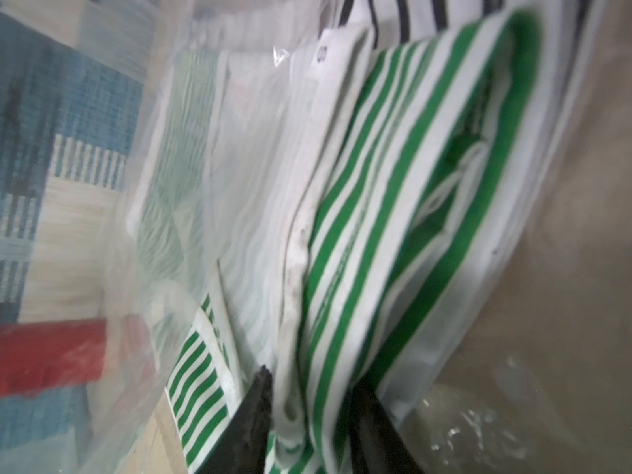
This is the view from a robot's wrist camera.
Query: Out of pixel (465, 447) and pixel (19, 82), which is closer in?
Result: Pixel (465, 447)
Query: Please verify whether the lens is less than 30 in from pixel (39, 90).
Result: Yes
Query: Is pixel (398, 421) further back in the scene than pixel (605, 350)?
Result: Yes
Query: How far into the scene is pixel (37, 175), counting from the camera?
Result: 17.6 in
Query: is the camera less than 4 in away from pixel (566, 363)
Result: Yes
